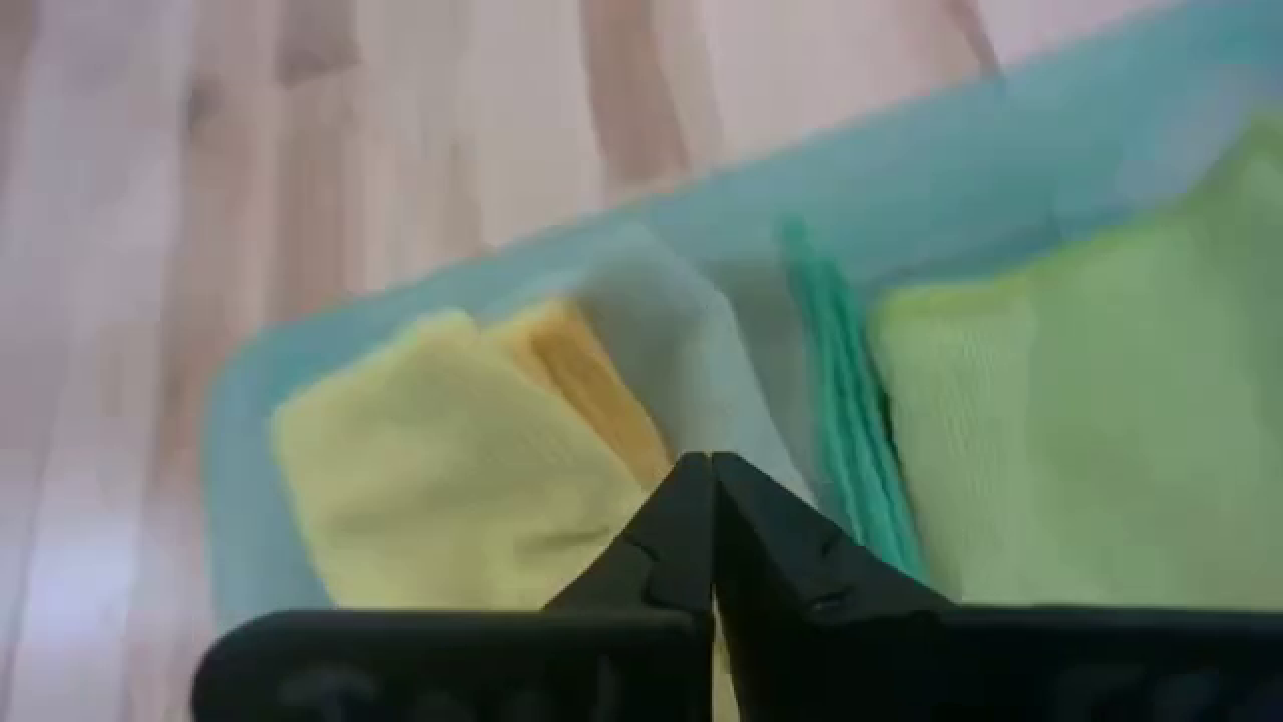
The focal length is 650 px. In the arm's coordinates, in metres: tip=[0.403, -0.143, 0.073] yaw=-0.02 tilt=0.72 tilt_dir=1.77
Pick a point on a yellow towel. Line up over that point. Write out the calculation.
Yellow towel: pixel (452, 482)
Where the gripper would land: (735, 524)
Offset right in the image ≈ -0.067 m
Offset up in the image ≈ 0.008 m
Image right, in the arm's axes = (cos(yaw), sin(yaw)) = (cos(-0.02), sin(-0.02)) = (1.000, -0.020)
Image up, in the arm's axes = (-sin(yaw), cos(yaw)) = (0.020, 1.000)
Move = offset right · image right + offset up · image up = -0.067 · (1.000, -0.020) + 0.008 · (0.020, 1.000) = (-0.067, 0.009) m
New position = tip + move = (0.403, -0.143) + (-0.067, 0.009) = (0.336, -0.134) m
Distance to move = √((-0.067)² + 0.009²) = 0.068 m
Already lined up (within 0.02 m)? 0.068 ≥ 0.02, so no
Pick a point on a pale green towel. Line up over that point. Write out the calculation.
Pale green towel: pixel (1093, 434)
Where the gripper would land: (735, 524)
Offset right in the image ≈ 0.092 m
Offset up in the image ≈ 0.019 m
Image right, in the arm's axes = (cos(yaw), sin(yaw)) = (cos(-0.02), sin(-0.02)) = (1.000, -0.020)
Image up, in the arm's axes = (-sin(yaw), cos(yaw)) = (0.020, 1.000)
Move = offset right · image right + offset up · image up = 0.092 · (1.000, -0.020) + 0.019 · (0.020, 1.000) = (0.092, 0.017) m
New position = tip + move = (0.403, -0.143) + (0.092, 0.017) = (0.495, -0.126) m
Distance to move = √(0.092² + 0.017²) = 0.094 m
Already lined up (within 0.02 m)? 0.094 ≥ 0.02, so no
